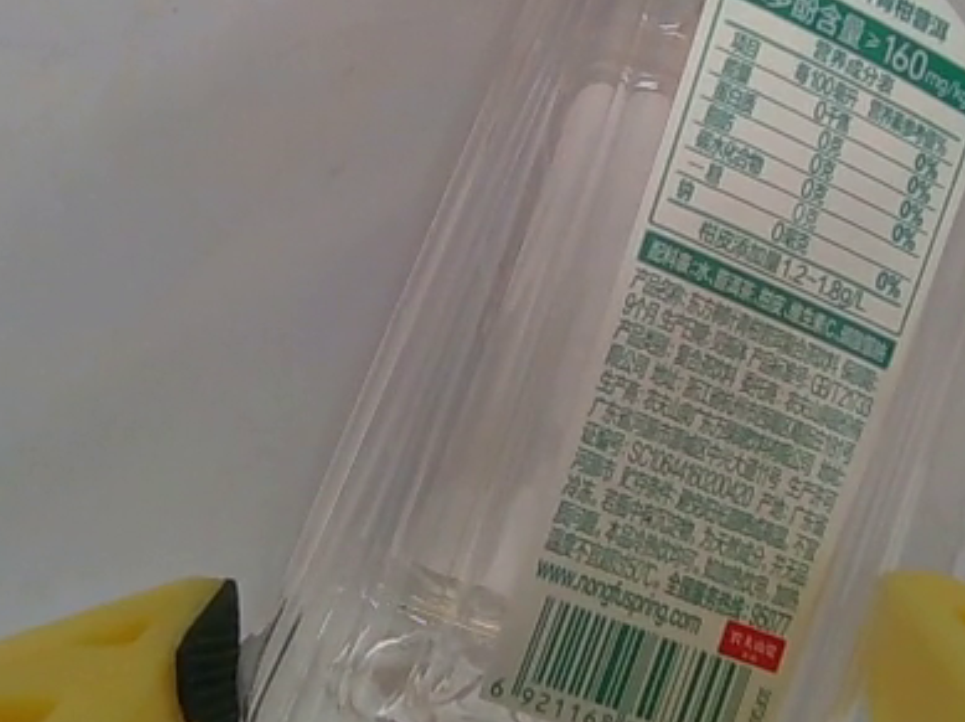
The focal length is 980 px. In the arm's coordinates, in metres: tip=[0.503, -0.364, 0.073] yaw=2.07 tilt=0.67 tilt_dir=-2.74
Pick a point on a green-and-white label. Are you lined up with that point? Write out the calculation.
Green-and-white label: at (735, 418)
Spot straight below the gripper: (553, 629)
Offset right in the image ≈ 0.015 m
Offset up in the image ≈ 0.019 m
Image right, in the arm's axes = (cos(yaw), sin(yaw)) = (cos(2.07), sin(2.07)) = (-0.479, 0.878)
Image up, in the arm's axes = (-sin(yaw), cos(yaw)) = (-0.878, -0.479)
Move = offset right · image right + offset up · image up = 0.015 · (-0.479, 0.878) + 0.019 · (-0.878, -0.479) = (-0.024, 0.004) m
Target = tip + move = (0.503, -0.364) + (-0.024, 0.004) = (0.479, -0.360) m
Distance to move = √((-0.024)² + 0.004²) = 0.024 m
Lined up (within 0.02 m)? 0.024 ≥ 0.02, so no
